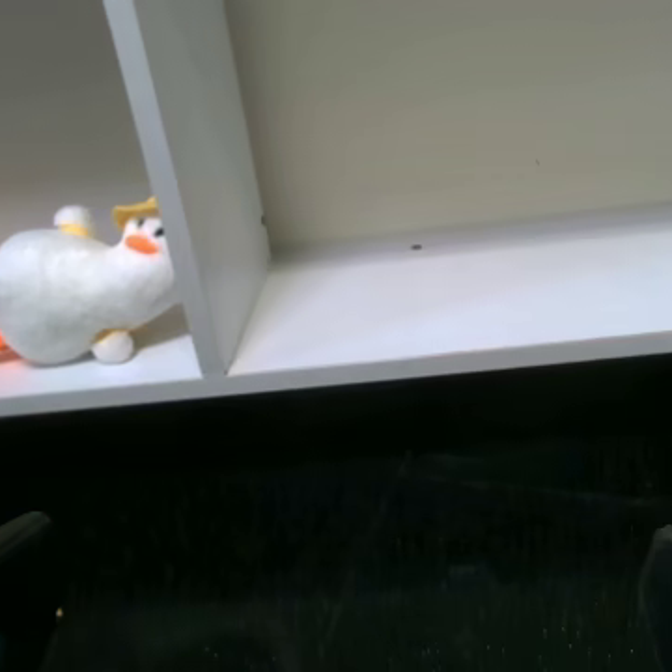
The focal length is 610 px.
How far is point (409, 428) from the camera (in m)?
0.40
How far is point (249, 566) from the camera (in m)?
0.32
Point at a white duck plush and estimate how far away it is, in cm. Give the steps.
Position in the image: (77, 290)
Edge pixels: (34, 230), (46, 362)
Apparent size = √((46 − 34)² + (362 − 230)²) = 133 px
Real size ≈ 7.5 cm
Distance = focal length × real size ÷ apparent size = 610 × 7.5 ÷ 133 = 34.4 cm
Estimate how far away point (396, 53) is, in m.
0.41
